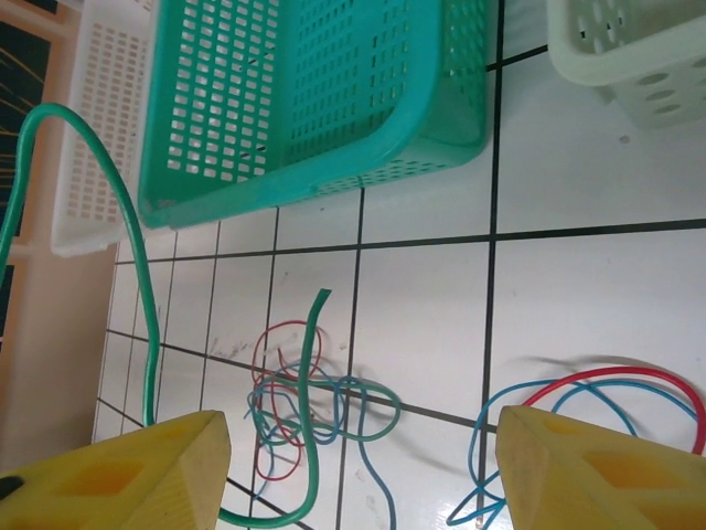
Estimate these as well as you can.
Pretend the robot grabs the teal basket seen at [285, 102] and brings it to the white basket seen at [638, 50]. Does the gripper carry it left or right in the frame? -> Right
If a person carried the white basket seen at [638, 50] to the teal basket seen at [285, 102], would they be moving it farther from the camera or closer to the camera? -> Farther
